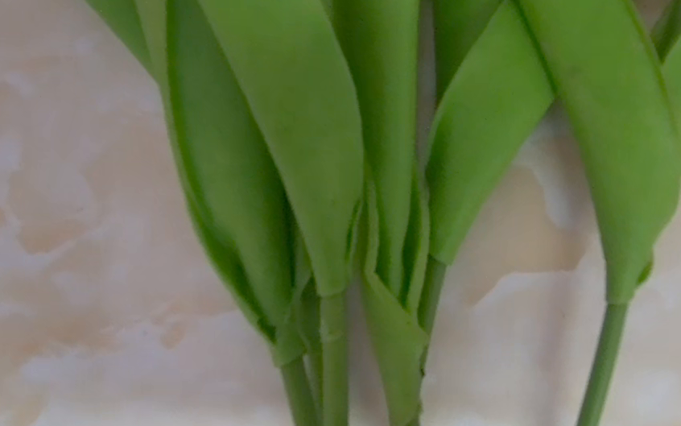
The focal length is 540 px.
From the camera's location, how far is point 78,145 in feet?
0.46

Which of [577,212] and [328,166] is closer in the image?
[328,166]

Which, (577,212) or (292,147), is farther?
(577,212)

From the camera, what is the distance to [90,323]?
13.9cm

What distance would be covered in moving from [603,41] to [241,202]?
7.4 cm

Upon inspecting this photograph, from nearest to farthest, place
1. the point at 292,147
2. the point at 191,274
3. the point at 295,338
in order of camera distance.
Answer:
the point at 292,147
the point at 295,338
the point at 191,274

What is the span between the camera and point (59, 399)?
14.0cm

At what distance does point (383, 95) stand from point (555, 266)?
57 millimetres

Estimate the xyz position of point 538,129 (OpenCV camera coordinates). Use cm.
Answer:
(4.7, -1.9, 12.2)

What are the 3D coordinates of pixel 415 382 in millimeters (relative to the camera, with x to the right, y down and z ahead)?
(16, 33, 109)

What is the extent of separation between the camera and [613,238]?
10.2 centimetres

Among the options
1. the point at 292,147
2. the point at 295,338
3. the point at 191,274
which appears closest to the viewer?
the point at 292,147

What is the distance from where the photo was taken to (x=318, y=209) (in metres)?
0.10

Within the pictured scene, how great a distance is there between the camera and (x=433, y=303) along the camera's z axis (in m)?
0.12

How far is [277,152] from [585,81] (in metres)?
0.06

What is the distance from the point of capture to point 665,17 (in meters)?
0.11

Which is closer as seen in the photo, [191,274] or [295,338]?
[295,338]

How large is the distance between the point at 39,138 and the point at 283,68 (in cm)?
7.8

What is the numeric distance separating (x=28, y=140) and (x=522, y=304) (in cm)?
12.1

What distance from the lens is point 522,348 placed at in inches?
4.80

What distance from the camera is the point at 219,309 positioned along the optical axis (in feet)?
0.44

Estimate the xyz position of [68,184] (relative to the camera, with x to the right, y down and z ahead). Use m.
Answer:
(-0.061, -0.006, 0.141)

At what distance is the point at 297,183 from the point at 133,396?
7.4cm
